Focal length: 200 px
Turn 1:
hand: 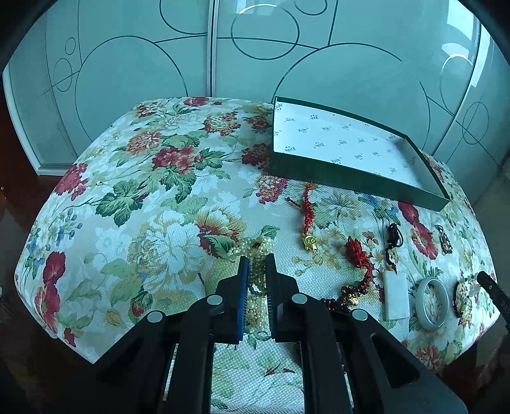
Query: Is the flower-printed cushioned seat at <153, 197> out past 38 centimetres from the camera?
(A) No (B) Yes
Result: A
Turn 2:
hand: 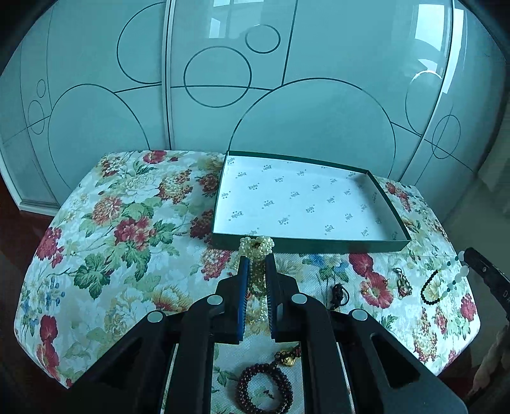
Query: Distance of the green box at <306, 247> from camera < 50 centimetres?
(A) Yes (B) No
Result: A
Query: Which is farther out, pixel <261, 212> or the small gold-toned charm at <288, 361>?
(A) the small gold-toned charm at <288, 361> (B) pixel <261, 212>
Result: B
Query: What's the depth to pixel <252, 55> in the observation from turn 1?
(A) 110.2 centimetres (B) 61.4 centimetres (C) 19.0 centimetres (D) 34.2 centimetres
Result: D
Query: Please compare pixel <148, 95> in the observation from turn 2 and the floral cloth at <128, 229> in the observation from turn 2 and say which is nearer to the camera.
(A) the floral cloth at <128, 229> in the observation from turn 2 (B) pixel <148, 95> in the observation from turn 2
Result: A
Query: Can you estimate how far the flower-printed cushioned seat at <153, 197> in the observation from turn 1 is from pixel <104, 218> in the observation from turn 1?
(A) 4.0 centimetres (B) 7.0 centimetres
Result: B
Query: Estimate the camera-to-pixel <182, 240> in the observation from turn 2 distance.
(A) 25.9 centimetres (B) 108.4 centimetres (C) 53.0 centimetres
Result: A
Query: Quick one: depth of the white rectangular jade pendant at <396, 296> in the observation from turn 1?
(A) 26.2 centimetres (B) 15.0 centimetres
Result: B
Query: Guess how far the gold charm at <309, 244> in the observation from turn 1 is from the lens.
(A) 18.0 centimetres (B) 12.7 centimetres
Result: A
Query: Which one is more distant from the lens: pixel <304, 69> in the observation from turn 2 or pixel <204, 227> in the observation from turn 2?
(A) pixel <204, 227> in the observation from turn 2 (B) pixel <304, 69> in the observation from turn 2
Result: B
